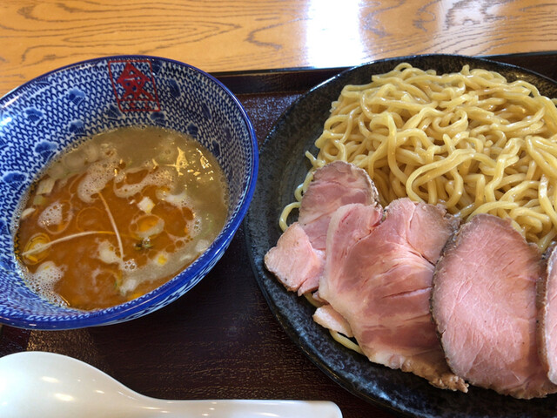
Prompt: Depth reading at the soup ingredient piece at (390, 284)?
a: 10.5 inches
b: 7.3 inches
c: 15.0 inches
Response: a

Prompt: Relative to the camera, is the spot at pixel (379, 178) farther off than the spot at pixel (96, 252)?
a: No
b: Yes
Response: b

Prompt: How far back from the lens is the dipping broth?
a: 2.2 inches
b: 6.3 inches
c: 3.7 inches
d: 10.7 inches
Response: d

